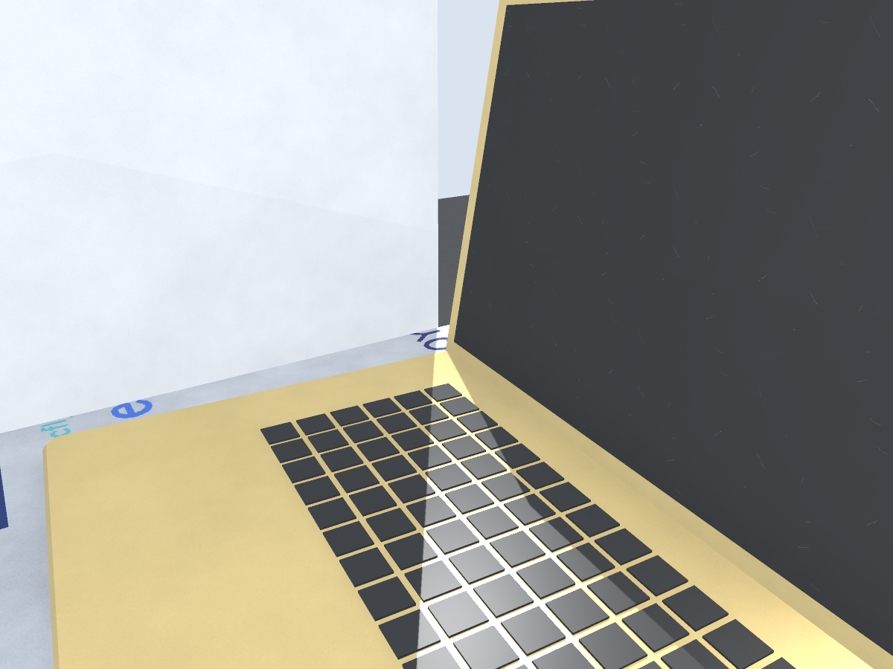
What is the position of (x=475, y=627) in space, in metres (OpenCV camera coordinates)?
(0.010, 0.102, 0.249)

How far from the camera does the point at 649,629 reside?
247mm

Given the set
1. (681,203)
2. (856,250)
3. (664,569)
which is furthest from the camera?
(681,203)

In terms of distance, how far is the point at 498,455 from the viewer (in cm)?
34.9

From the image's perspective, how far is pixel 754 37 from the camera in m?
0.263

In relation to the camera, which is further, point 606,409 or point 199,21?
point 199,21

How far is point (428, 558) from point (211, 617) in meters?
0.081

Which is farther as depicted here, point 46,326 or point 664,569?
point 46,326

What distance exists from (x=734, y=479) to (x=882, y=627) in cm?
6.7

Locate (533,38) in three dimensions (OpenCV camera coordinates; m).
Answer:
(0.045, -0.155, 0.377)

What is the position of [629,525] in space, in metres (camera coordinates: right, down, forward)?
(0.076, 0.080, 0.301)

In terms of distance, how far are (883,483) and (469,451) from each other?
178mm

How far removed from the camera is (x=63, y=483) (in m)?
0.328

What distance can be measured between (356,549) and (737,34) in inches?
9.69

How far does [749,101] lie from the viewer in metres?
0.266

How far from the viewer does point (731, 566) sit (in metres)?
0.278

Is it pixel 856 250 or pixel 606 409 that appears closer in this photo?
pixel 856 250

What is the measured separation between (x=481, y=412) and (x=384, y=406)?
0.174ft

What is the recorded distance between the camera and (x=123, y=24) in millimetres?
396

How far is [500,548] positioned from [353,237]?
11.51 inches

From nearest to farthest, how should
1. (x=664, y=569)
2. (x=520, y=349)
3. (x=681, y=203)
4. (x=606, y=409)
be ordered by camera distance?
1. (x=664, y=569)
2. (x=681, y=203)
3. (x=606, y=409)
4. (x=520, y=349)

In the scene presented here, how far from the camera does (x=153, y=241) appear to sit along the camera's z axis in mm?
443

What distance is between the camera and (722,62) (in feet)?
0.904
